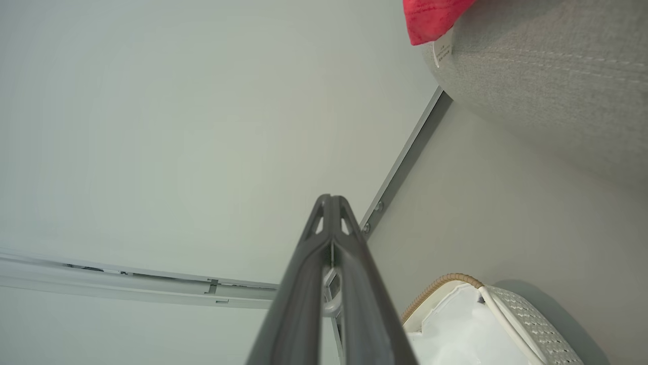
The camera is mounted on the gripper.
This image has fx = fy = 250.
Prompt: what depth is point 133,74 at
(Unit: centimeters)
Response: It's roughly 50.8 centimeters from the lens.

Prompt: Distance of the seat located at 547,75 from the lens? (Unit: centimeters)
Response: Depth: 17.1 centimeters.

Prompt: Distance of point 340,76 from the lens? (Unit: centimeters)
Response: Close to 58.4 centimeters.

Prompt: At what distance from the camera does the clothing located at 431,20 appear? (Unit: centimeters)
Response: About 20.0 centimeters from the camera.

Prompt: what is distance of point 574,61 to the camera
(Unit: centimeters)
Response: Around 14.9 centimeters.

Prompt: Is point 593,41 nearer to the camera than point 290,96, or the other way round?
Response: That's point 593,41.

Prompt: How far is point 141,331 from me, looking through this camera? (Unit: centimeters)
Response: About 60.2 centimeters.

